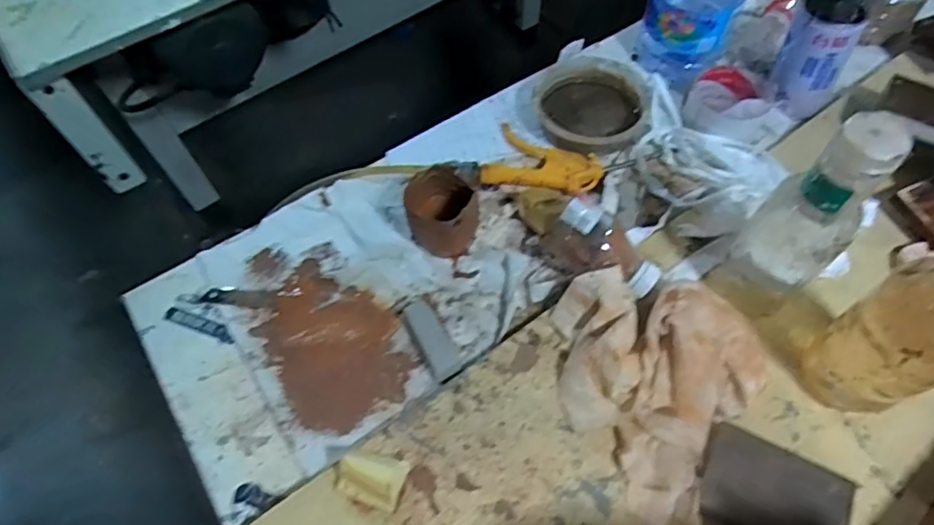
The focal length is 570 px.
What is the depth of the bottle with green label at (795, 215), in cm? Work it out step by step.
Endpoints: (902, 117), (735, 306)
True size ≈ 19.1 cm
Size in pixels = √((902 - 735)² + (306 - 117)²) = 252 px
Distance from the camera = focal length × true size / size in pixels = 570 × 19.1 / 252 = 43.2 cm
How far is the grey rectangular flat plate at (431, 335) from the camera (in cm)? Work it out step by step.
Endpoints: (411, 301), (452, 375)
True size ≈ 7.4 cm
Size in pixels = √((452 - 411)² + (375 - 301)²) = 85 px
Distance from the camera = focal length × true size / size in pixels = 570 × 7.4 / 85 = 49.6 cm
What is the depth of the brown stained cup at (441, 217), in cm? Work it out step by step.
Endpoints: (441, 164), (441, 257)
True size ≈ 8.8 cm
Size in pixels = 257 - 164 = 93 px
Distance from the camera = focal length × true size / size in pixels = 570 × 8.8 / 93 = 53.9 cm
